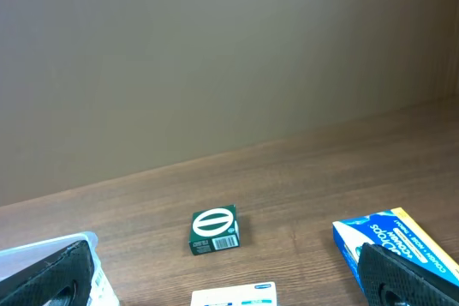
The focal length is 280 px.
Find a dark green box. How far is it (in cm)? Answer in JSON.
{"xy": [213, 228], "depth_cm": 37.3}
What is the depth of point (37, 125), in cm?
58.6
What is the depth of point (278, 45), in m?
0.553
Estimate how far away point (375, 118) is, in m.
0.615
